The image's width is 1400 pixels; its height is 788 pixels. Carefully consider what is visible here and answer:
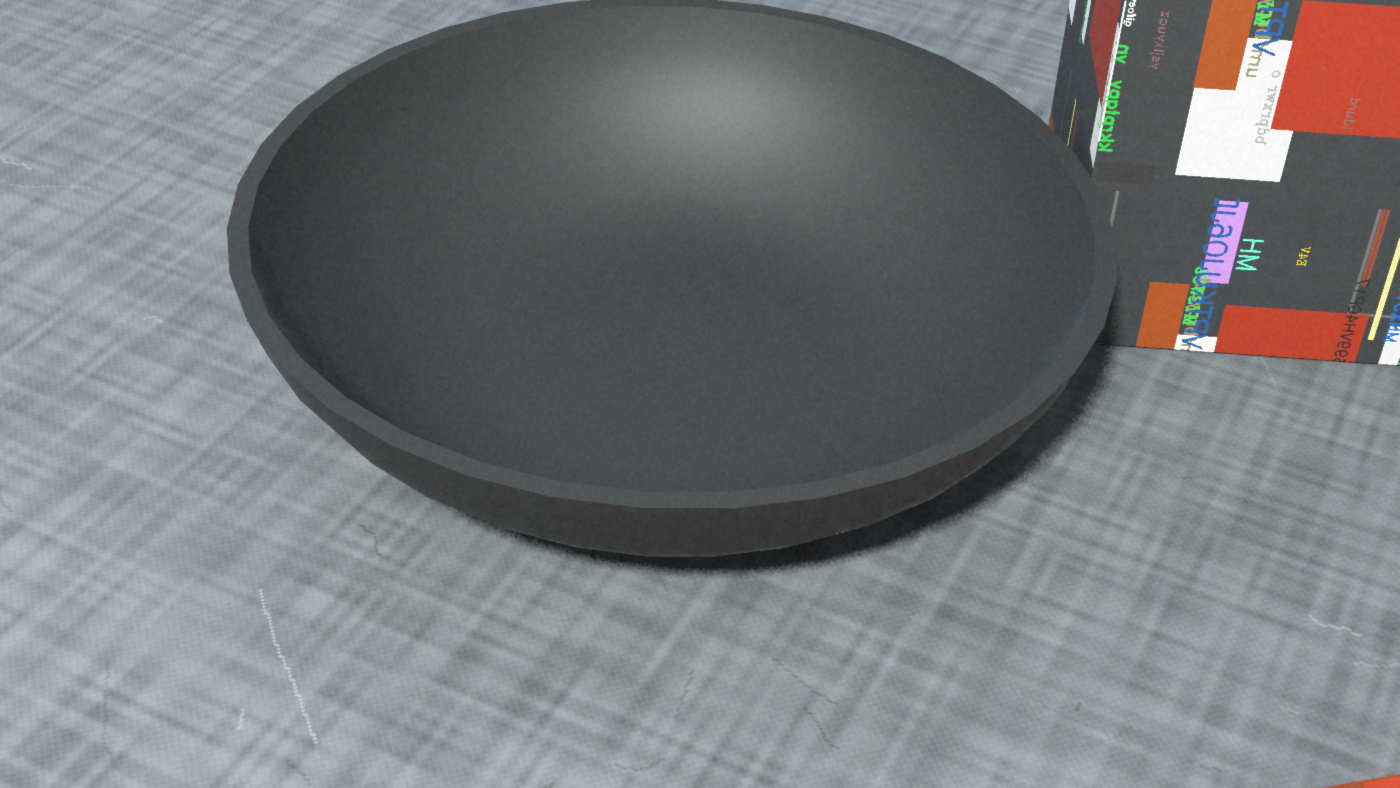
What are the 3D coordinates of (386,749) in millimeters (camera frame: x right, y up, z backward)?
(-40, -45, -257)

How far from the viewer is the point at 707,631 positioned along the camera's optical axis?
0.902ft

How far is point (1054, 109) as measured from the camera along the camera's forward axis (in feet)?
1.16

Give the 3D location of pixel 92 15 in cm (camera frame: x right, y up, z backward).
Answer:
(-12.0, 7.5, -39.8)

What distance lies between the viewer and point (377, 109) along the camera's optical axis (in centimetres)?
32.4

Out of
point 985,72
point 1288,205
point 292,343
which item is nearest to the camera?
point 292,343

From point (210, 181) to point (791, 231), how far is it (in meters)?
0.10

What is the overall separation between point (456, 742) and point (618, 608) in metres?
0.03

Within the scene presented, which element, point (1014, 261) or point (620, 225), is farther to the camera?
point (620, 225)

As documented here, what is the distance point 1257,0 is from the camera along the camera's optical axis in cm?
28.6

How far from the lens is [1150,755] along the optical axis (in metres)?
0.26

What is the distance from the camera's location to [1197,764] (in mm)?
260

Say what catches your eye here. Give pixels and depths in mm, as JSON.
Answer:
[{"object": "bowl", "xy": [671, 271], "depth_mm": 332}]

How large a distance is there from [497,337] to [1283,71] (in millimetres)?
125

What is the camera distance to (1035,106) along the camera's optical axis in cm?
38.5

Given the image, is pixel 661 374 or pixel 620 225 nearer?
pixel 661 374

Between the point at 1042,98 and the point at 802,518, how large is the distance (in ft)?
0.53

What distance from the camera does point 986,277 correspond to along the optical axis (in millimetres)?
316
